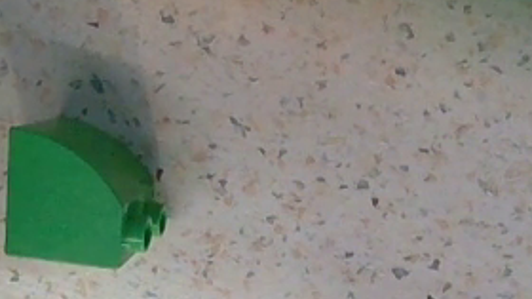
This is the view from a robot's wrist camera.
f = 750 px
Prompt: Tapping the small green plastic brick seen at (82, 208) on its right edge sends it which way, away from the centre or toward the centre of the image?
Response: Away from the centre.

Prompt: Which side edge, left or right, would the small green plastic brick seen at (82, 208) leave the frame through if it took the shortest horizontal path out?
Response: Left.

